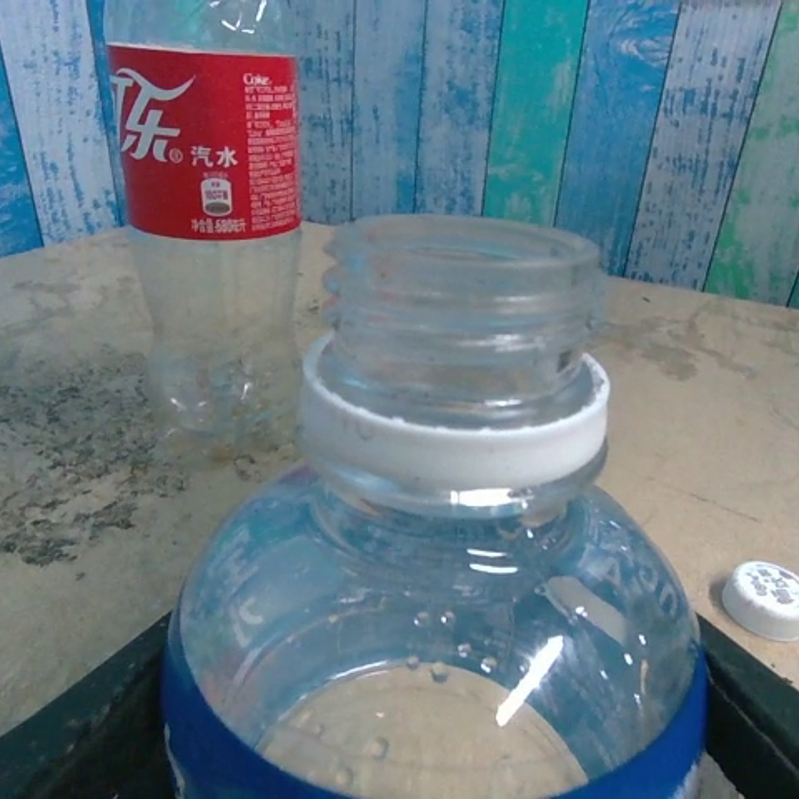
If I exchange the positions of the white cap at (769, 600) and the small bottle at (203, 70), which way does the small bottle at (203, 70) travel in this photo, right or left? right
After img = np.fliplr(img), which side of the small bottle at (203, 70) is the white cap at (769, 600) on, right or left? left
